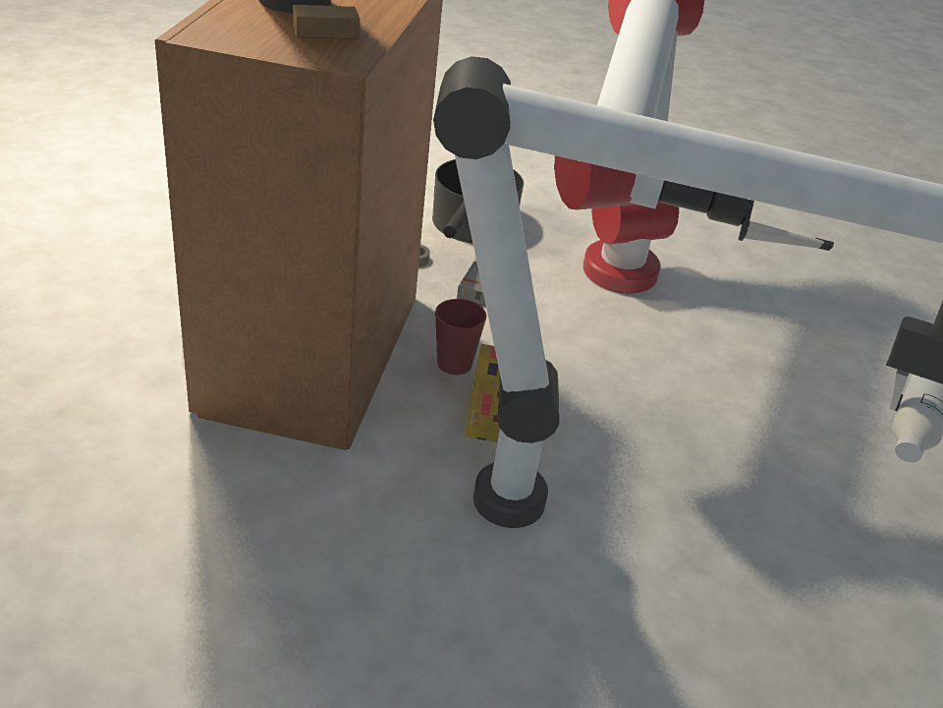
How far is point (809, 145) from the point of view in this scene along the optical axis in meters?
2.362

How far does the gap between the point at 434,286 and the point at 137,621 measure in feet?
2.621

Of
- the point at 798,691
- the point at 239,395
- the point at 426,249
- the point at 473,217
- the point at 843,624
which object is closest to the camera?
the point at 473,217

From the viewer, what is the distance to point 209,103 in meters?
1.065

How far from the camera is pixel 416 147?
4.517ft

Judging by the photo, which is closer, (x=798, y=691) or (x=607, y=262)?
(x=798, y=691)

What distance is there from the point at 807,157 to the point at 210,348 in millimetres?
778

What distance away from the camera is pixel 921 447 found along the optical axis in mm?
1118

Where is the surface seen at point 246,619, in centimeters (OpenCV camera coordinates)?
(-26.0, 30.6, 110.6)

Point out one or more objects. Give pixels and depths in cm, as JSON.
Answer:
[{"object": "box", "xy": [326, 22], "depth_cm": 108.3}, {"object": "cup", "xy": [455, 339], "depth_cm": 144.8}]

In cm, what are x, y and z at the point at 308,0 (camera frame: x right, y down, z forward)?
(-19.4, -42.0, 114.3)

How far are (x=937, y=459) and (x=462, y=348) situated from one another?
747 mm

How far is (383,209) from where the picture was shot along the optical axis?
4.065ft

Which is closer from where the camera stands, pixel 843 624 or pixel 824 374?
pixel 843 624

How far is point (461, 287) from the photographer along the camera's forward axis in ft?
5.419

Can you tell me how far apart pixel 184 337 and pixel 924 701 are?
1021 millimetres

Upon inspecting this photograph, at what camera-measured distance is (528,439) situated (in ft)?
3.843

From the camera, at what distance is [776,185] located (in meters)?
0.951
